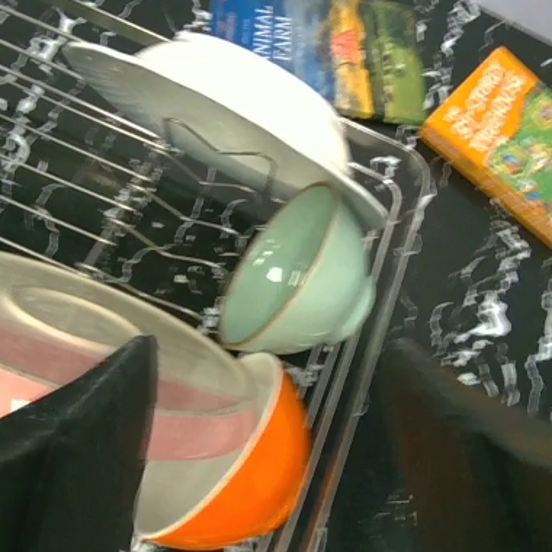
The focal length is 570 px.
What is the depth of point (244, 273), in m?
0.403
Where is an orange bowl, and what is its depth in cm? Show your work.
Pixel: (214, 501)
Edges: (167, 545), (298, 399)
Size in pixels = √((298 − 167)² + (545 − 399)²) = 196 px
Real size ≈ 9.4 cm
Distance from the camera = focal length × real size ÷ size in pixels = 570 × 9.4 ÷ 196 = 27.3 cm
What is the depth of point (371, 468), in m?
0.408
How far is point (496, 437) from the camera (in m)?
0.082
